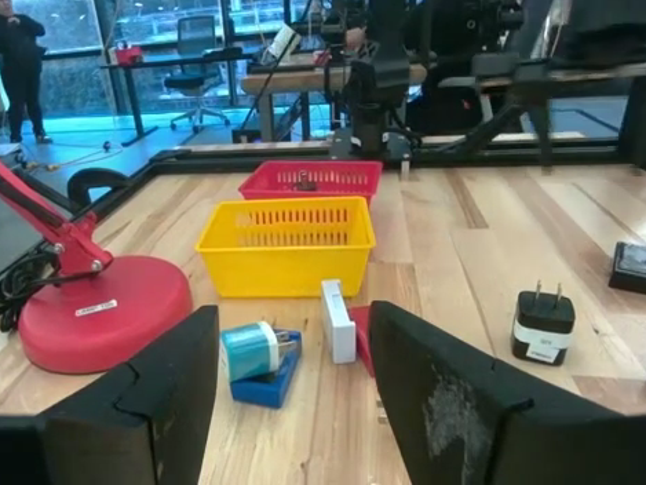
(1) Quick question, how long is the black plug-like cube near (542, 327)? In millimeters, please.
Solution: approx. 48 millimeters
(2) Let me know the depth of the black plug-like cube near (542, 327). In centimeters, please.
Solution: approx. 29.3 centimeters
